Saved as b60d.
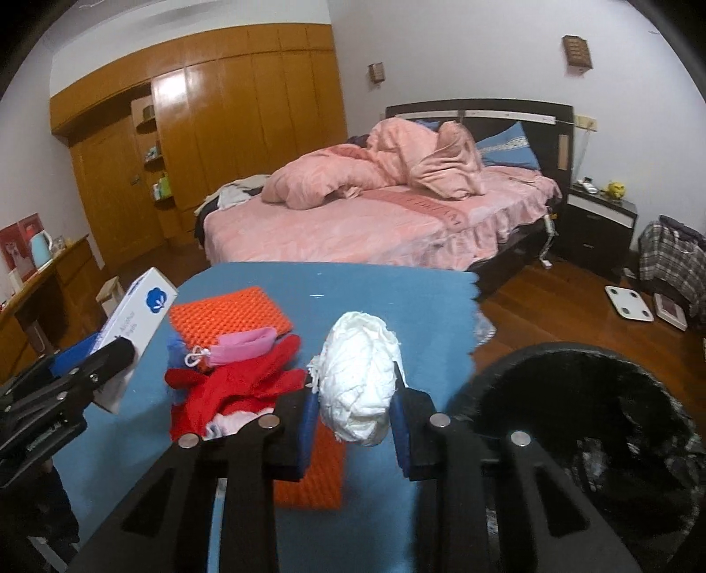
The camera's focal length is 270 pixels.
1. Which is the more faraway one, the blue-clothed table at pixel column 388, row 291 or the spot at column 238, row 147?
The spot at column 238, row 147
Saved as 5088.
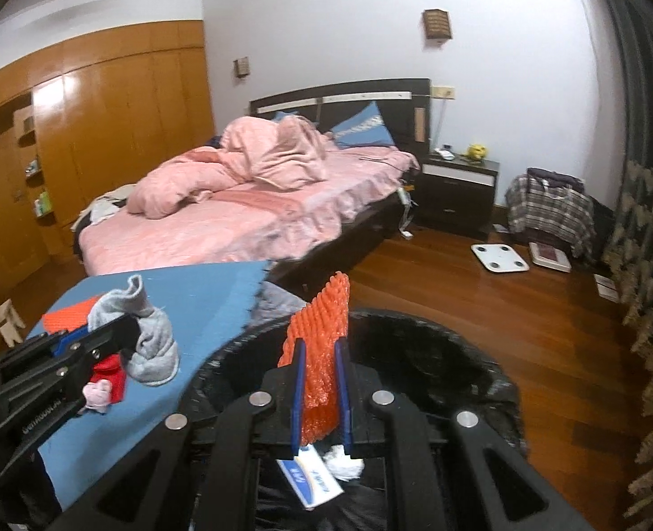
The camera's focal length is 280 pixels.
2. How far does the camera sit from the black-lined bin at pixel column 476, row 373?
10.0 in
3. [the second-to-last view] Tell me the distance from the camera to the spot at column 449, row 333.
12.4 in
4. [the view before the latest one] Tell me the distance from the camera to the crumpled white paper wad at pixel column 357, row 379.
3.8 in
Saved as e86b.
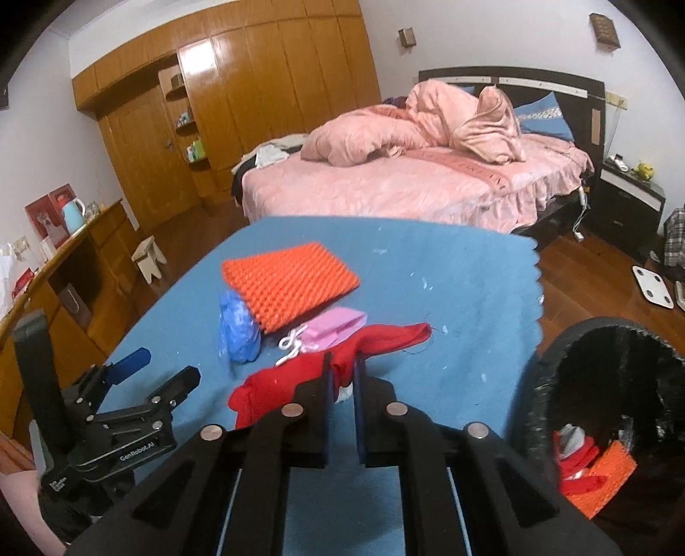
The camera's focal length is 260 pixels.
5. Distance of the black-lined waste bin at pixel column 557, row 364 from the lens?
6.5 in
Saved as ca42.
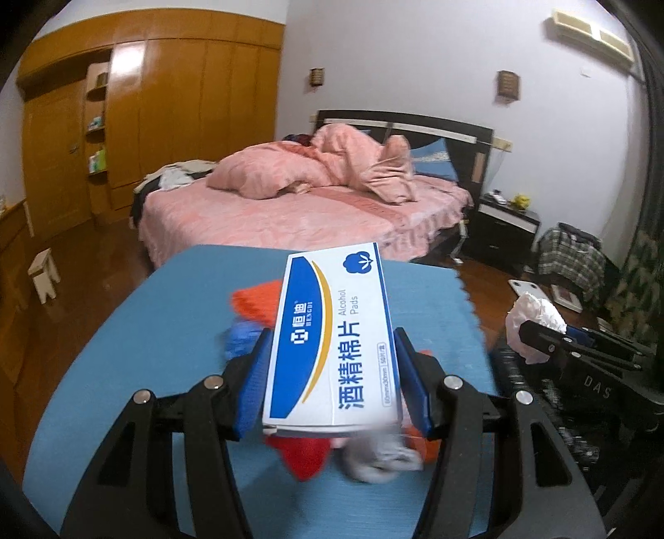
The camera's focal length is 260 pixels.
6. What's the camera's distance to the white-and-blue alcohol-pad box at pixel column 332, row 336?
4.1 in
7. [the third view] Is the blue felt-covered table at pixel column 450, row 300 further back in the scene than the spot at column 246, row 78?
No
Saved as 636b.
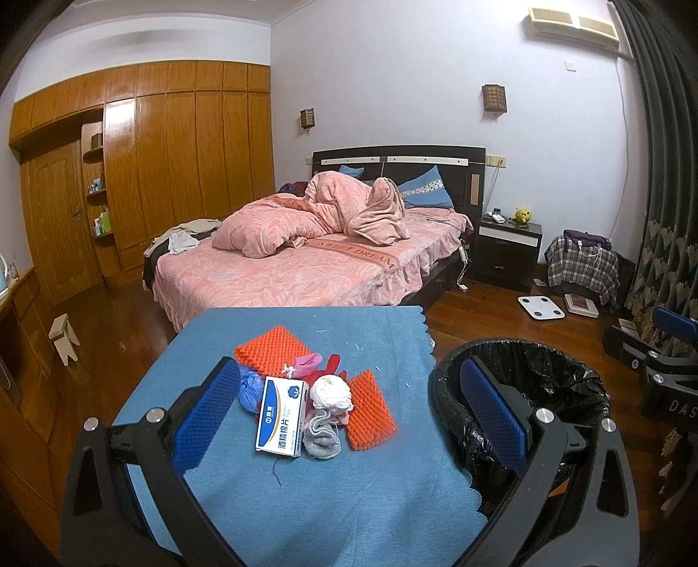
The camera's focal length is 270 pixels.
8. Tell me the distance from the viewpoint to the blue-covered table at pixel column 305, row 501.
9.4 in
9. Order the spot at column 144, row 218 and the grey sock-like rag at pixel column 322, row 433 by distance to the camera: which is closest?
The grey sock-like rag at pixel column 322, row 433
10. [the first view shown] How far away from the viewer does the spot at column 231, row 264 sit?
23.1 in
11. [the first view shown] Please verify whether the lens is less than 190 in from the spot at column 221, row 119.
Yes
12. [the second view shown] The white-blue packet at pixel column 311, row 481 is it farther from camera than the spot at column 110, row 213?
No
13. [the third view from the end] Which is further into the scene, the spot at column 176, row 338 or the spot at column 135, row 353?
The spot at column 176, row 338
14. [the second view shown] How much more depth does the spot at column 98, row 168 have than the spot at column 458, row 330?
44.2 in
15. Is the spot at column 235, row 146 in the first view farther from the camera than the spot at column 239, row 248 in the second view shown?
Yes
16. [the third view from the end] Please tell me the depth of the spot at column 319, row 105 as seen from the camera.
102.6 in
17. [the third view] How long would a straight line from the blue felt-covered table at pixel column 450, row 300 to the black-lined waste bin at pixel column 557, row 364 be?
5.6 in
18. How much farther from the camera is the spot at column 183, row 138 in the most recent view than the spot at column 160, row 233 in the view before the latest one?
54.7 in
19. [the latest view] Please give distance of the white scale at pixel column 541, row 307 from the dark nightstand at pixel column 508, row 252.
18.0 in
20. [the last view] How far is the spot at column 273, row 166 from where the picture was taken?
137.5 in
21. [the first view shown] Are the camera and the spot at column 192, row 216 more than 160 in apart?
No
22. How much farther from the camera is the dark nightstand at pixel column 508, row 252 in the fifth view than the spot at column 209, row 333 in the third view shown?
53.5 in
